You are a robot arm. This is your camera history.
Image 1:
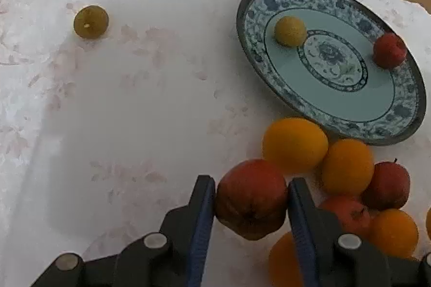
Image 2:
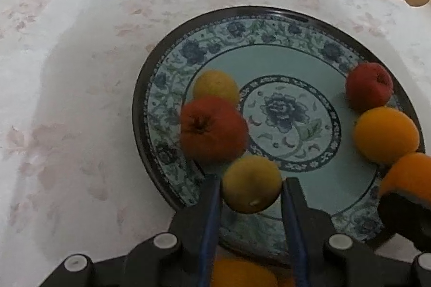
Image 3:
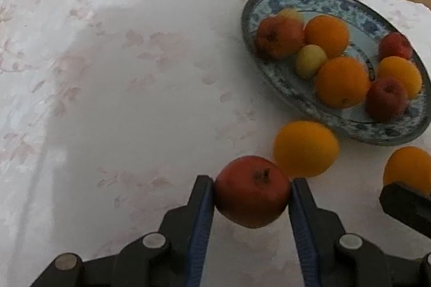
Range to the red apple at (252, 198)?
About 10 cm.
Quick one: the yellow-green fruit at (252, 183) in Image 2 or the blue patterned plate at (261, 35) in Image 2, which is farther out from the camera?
The blue patterned plate.
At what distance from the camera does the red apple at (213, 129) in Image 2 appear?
About 13 cm.
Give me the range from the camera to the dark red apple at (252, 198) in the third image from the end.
About 10 cm.
